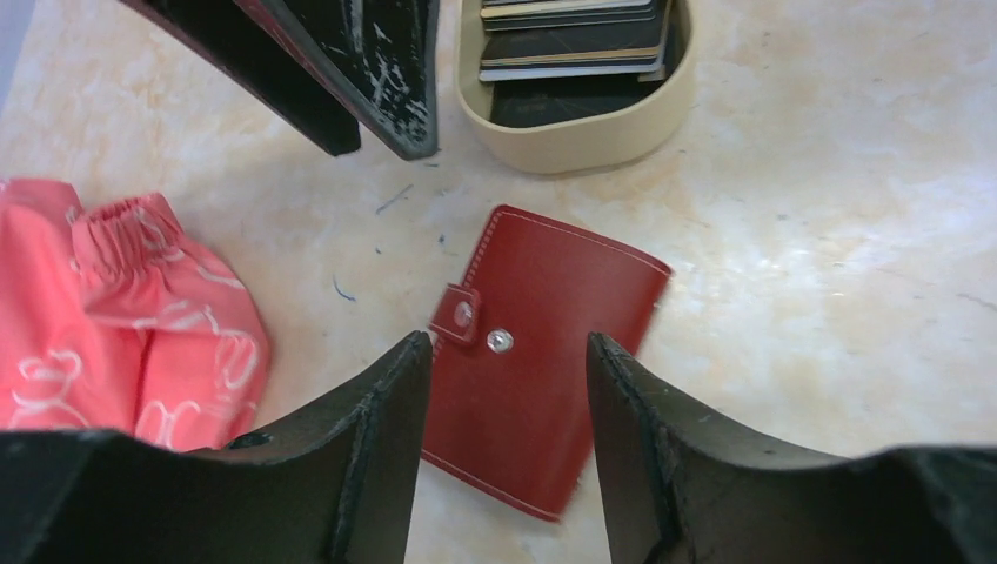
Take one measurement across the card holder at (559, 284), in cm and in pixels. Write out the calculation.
Real size ≈ 10.8 cm
Opposite edges: (467, 482), (582, 229)
Size in the image = √((582 - 467)² + (482 - 229)²) = 278 px
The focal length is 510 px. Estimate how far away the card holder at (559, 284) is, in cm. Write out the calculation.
Distance = focal length · real size / size in the image = 510 · 10.8 / 278 = 19.8 cm
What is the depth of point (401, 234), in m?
0.26
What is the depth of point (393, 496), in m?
0.11
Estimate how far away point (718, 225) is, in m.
0.21
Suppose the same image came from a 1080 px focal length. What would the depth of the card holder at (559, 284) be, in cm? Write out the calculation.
Distance = focal length · real size / size in the image = 1080 · 10.8 / 278 = 42.0 cm
